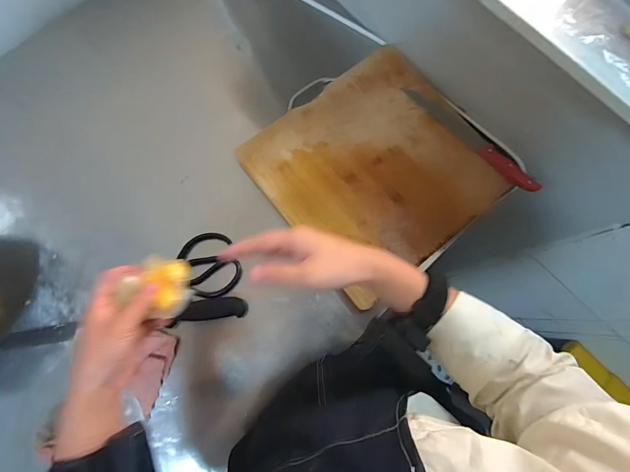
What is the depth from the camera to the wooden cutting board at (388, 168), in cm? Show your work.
Edges: (316, 95), (442, 249)
Actual span across the view ~ 33.7 cm
Apparent span = sqrt((442 - 316)**2 + (249 - 95)**2) = 199 px
Focal length ~ 350 px
Depth = focal length * actual span / apparent span = 350 * 33.7 / 199 = 59.3 cm
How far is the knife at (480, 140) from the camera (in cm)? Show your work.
Edges: (418, 92), (534, 192)
Actual span across the view ~ 26.2 cm
Apparent span = sqrt((534 - 418)**2 + (192 - 92)**2) = 153 px
Depth = focal length * actual span / apparent span = 350 * 26.2 / 153 = 59.9 cm
